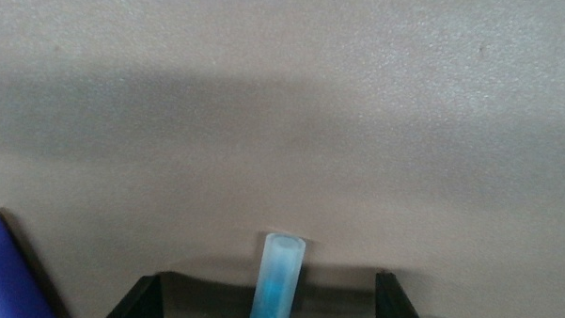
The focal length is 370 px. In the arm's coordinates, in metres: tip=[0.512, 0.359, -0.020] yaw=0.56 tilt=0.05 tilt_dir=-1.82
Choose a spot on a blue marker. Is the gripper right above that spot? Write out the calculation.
Blue marker: at (283, 250)
Going straight down, the gripper lands at: (268, 280)
Error right in the image ≈ 0.008 m
Error up in the image ≈ 0.024 m
Image right, in the arm's axes = (cos(yaw), sin(yaw)) = (cos(0.56), sin(0.56)) = (0.847, 0.531)
Image up, in the arm's axes = (-sin(yaw), cos(yaw)) = (-0.531, 0.847)
Move = error right · image right + error up · image up = 0.008 · (0.847, 0.531) + 0.024 · (-0.531, 0.847) = (-0.006, 0.025) m
Goal = tip + move = (0.512, 0.359) + (-0.006, 0.025) = (0.506, 0.384) m
Distance to move = √((-0.006)² + 0.025²) = 0.026 m
Lined up (within 0.02 m)? 0.026 ≥ 0.02, so no
